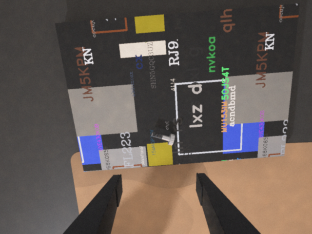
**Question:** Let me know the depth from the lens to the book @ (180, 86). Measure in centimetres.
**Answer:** 16.4

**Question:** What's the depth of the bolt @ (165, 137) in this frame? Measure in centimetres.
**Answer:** 16.9

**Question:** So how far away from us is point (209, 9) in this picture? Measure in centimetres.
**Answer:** 15.9

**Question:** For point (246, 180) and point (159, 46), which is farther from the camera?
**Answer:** point (246, 180)

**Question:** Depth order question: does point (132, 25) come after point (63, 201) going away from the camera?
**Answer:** No

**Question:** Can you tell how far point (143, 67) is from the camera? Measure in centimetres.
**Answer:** 16.0

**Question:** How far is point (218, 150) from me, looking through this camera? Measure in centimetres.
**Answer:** 18.0

